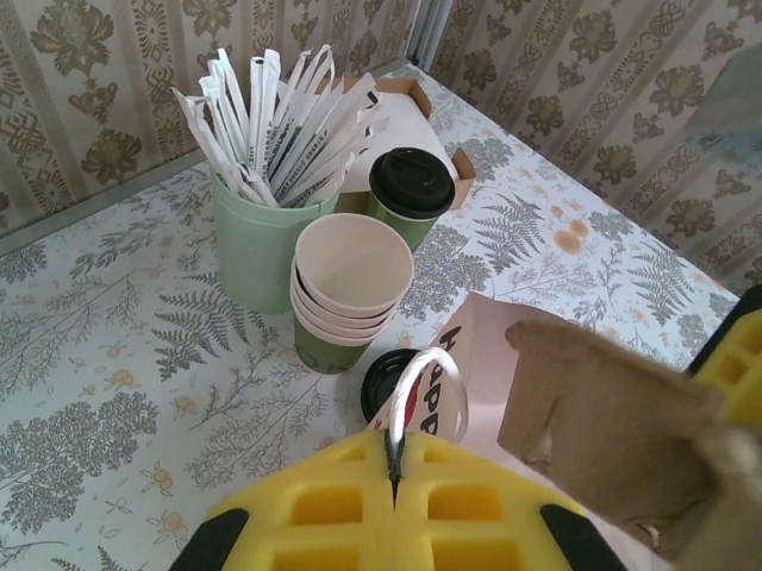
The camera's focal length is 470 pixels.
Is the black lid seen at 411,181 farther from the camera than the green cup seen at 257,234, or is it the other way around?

The black lid sits farther back.

